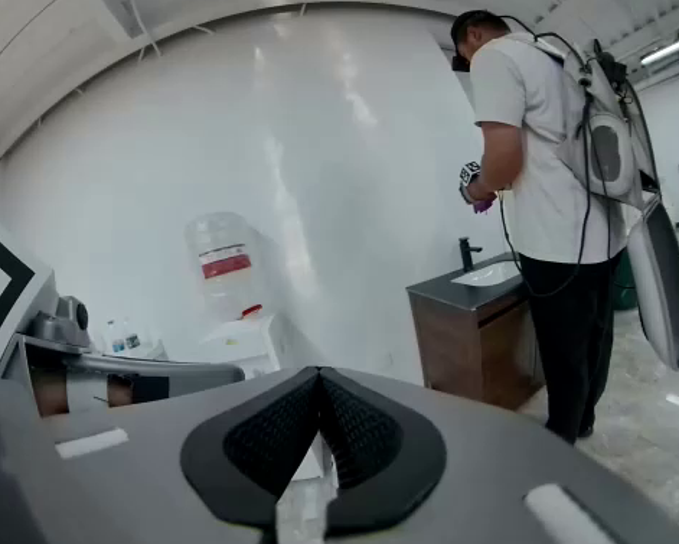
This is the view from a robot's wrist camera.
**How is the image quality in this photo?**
The image is a bit soft and has wide-angle distortion, with glare showing on the shiny white wall.

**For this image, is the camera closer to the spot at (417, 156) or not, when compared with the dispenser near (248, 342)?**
No.

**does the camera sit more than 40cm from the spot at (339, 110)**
Yes.

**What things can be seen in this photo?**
A person with a headset and backpack, a sink on a brown cabinet, a black faucet, a large clear bottle with a red and white label, and a black gripper.

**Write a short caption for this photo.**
Person in a headset near a sink

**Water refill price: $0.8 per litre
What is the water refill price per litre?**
The water refill price is $0.8 per litre.

